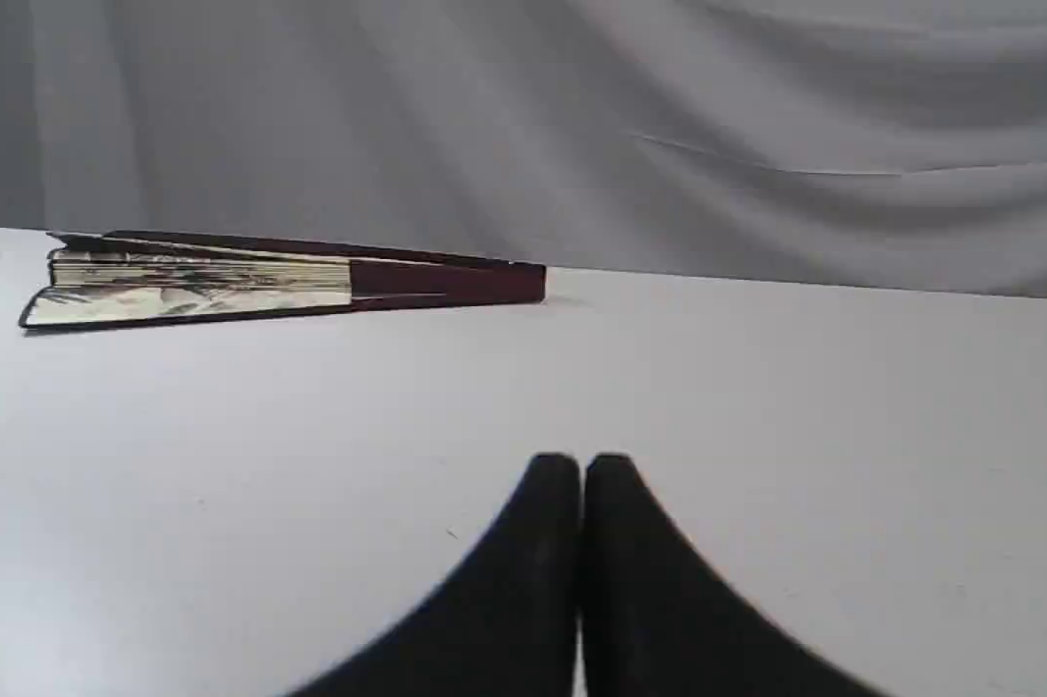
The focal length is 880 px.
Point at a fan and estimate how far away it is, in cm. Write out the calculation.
Location: (268, 280)
Edge pixels: (48, 284), (527, 263)
Apparent size = √((527 - 48)² + (284 - 263)²) = 479 px
Physical size ≈ 32.4 cm
Distance from the camera = focal length × physical size / apparent size = 880 × 32.4 / 479 = 59.5 cm
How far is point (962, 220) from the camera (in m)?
1.211
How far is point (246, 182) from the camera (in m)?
1.319
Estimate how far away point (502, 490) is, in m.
0.440
